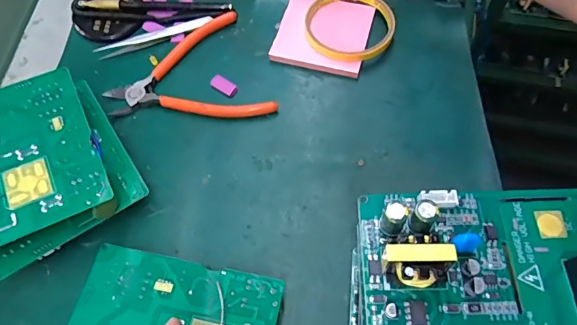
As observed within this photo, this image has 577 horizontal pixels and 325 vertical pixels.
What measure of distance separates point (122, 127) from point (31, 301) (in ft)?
0.495

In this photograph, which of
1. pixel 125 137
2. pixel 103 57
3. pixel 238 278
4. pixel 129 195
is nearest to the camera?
pixel 238 278

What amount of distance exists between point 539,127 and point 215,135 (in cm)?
85.2

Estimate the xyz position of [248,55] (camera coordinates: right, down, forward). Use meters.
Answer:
(-0.038, -0.103, 0.396)

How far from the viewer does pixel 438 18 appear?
40.7 centimetres

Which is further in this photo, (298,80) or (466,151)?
(298,80)

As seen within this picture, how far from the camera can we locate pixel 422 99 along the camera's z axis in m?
0.364

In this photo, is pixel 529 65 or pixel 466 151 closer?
pixel 466 151

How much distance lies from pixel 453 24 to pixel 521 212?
0.913 ft

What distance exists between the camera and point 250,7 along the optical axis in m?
0.422

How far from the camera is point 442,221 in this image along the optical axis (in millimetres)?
179

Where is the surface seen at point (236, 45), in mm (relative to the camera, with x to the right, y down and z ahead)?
(-50, -114, 401)

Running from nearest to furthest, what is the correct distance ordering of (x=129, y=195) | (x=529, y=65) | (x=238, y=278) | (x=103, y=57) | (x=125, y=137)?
(x=238, y=278) → (x=129, y=195) → (x=125, y=137) → (x=103, y=57) → (x=529, y=65)

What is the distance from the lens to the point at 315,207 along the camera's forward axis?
1.057 feet

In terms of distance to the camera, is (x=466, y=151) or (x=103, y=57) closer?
(x=466, y=151)

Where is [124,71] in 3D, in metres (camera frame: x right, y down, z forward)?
(-0.155, -0.086, 0.394)

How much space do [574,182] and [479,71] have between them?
1.467ft

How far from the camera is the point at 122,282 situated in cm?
28.0

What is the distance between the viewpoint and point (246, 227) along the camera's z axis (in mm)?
318

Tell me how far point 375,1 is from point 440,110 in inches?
5.20

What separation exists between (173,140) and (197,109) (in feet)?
0.112

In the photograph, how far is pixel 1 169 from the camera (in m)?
0.296

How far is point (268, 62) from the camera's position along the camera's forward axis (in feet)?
1.286
